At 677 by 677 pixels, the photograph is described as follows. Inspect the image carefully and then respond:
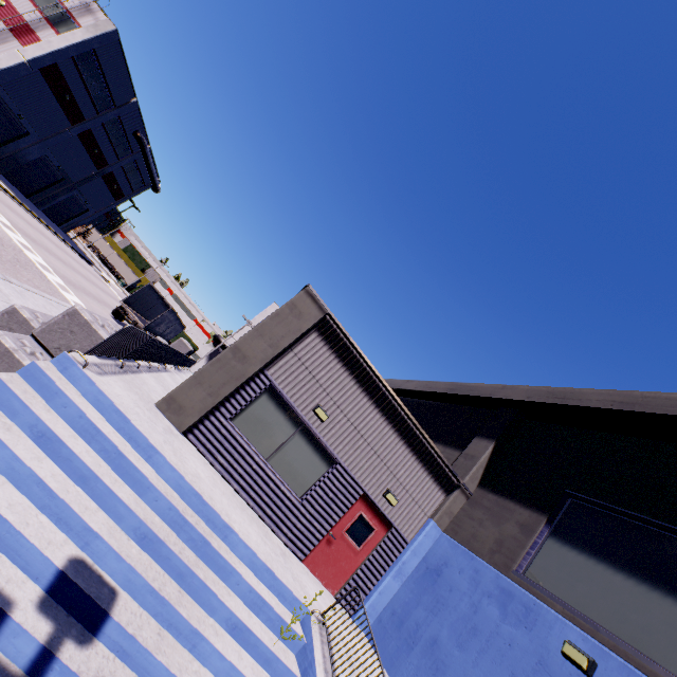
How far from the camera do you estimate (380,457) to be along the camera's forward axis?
10.3 metres

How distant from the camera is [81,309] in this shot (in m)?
6.88

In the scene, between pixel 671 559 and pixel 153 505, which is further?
pixel 671 559

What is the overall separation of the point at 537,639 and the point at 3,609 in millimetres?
8840

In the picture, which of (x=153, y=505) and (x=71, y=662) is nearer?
(x=71, y=662)

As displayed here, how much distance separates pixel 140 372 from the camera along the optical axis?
31.9ft

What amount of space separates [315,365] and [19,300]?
30.9 feet

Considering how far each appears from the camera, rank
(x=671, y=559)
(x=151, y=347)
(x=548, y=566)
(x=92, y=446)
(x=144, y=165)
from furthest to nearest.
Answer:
1. (x=144, y=165)
2. (x=151, y=347)
3. (x=548, y=566)
4. (x=671, y=559)
5. (x=92, y=446)

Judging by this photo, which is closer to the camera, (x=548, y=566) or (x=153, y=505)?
(x=153, y=505)

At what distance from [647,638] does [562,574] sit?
5.58ft

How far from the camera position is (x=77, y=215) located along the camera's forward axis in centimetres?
4588

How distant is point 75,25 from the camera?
27.6m

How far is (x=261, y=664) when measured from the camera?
529 cm

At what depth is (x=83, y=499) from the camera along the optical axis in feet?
15.0

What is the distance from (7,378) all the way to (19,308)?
148 inches

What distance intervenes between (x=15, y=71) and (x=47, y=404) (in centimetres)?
3643

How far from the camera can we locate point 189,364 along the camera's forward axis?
2606 cm

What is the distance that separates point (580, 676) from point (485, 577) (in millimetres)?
2590

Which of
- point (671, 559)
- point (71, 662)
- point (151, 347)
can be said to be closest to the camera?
point (71, 662)

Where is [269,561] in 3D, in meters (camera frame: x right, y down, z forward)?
(-1.37, 4.40, 6.69)

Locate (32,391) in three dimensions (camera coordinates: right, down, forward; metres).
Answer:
(-4.46, 0.78, 4.93)

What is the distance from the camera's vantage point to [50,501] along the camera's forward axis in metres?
4.18

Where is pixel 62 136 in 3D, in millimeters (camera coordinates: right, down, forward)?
(-27398, -20036, 33656)
